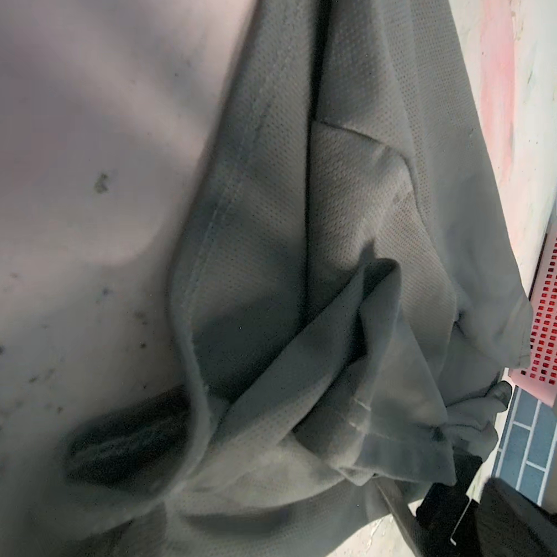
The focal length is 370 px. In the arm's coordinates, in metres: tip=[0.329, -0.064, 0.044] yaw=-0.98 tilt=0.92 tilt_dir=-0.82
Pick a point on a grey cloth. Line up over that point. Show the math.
Grey cloth: at (352, 310)
Spot straight below the gripper: (263, 461)
Offset right in the image: about 0.040 m
Offset up in the image: about 0.030 m
Image right, in the arm's axes = (cos(yaw), sin(yaw)) = (cos(-0.98), sin(-0.98)) = (0.557, -0.830)
Image up, in the arm's axes = (-sin(yaw), cos(yaw)) = (0.830, 0.557)
Move = offset right * image right + offset up * image up = 0.040 * (0.557, -0.830) + 0.030 * (0.830, 0.557) = (0.047, -0.016) m
Target = tip + move = (0.329, -0.064) + (0.047, -0.016) = (0.376, -0.080) m
Length of the move = sqrt(0.047^2 + (-0.016)^2) = 0.050 m
Lined up to begin with (within 0.02 m)? 0.050 >= 0.02, so no
